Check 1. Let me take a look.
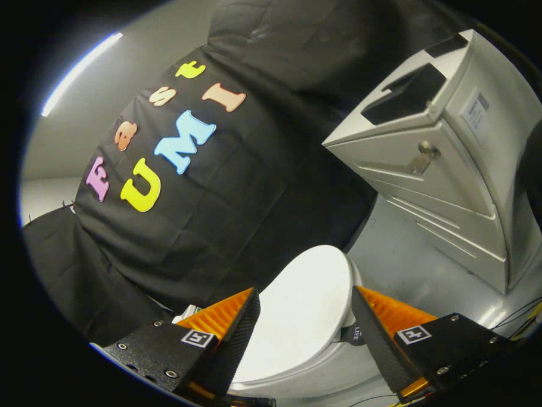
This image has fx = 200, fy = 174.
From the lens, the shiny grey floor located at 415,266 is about 52.0cm away.
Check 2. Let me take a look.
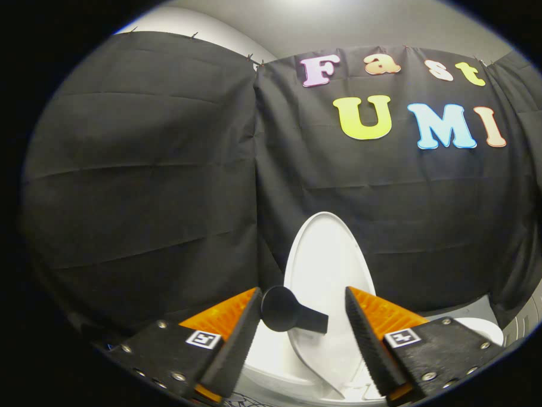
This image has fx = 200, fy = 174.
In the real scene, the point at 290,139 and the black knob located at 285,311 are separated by 104.8cm, point to point.
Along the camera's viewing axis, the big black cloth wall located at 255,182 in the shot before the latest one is 104.8cm out.
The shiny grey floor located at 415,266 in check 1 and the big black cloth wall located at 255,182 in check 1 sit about 87.9cm from each other.
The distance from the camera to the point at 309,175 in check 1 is 105.9cm.
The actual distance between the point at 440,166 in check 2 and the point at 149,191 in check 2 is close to 135.7cm.
